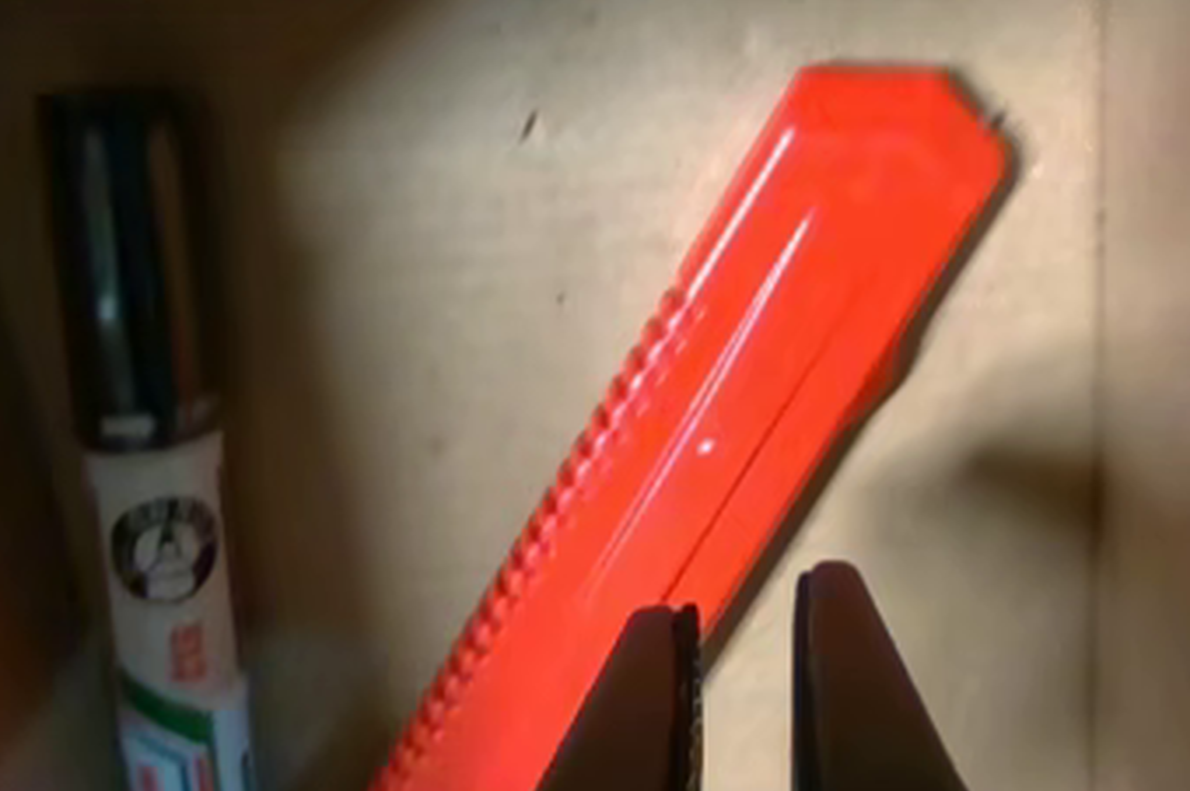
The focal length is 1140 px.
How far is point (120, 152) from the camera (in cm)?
12.1
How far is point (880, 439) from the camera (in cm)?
13.9
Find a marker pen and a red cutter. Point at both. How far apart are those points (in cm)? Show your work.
Marker pen: pixel (166, 610), depth ≈ 13.5 cm
Red cutter: pixel (743, 379), depth ≈ 12.7 cm
Difference across the image ≈ 7.4 cm
Depth difference = 13.5 − 12.7 = 0.8 cm
Distance = √(difference across the image² + depth difference²) = √(7.4² + 0.8²) = 7.4 cm
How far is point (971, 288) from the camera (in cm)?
13.1
